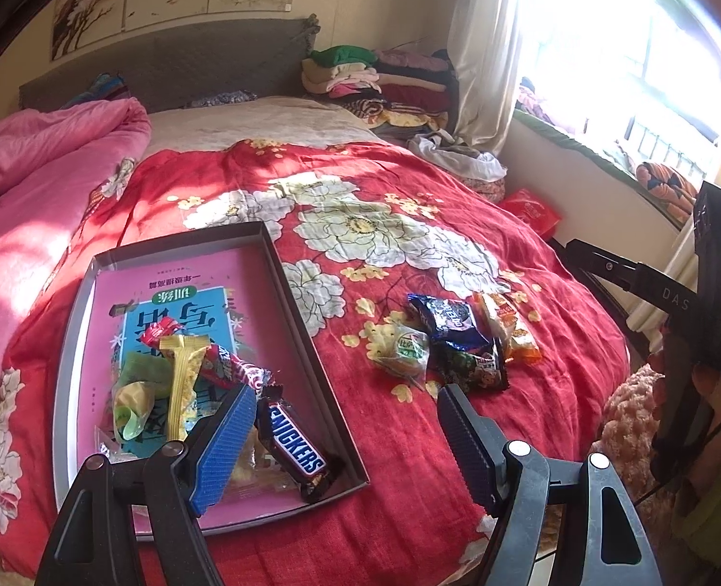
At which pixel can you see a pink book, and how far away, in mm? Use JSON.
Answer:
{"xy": [186, 287], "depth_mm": 278}

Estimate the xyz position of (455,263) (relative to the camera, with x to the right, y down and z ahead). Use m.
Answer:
(0.121, -0.038, 0.366)

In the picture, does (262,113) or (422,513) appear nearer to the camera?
(422,513)

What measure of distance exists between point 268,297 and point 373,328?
0.356 feet

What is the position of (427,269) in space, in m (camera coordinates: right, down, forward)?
(0.078, -0.028, 0.343)

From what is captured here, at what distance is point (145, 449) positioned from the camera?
157 millimetres

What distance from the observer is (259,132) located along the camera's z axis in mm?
794

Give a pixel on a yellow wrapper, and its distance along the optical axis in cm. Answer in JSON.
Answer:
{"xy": [183, 384], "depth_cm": 16.7}

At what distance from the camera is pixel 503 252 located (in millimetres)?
429

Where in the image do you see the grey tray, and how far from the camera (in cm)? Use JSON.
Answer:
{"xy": [289, 310], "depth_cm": 26.7}

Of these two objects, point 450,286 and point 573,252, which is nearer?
point 573,252

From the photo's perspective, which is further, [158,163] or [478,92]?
[478,92]

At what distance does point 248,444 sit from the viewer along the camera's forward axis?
15.8 cm

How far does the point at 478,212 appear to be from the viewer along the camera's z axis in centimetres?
50.1

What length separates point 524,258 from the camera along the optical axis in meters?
0.433

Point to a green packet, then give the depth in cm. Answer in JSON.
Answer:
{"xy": [137, 398], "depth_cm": 15.9}

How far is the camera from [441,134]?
153.4 cm

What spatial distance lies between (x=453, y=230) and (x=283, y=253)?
25.6cm

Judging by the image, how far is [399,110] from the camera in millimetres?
1526

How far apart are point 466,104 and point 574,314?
5.585 feet

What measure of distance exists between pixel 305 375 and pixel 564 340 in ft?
1.008
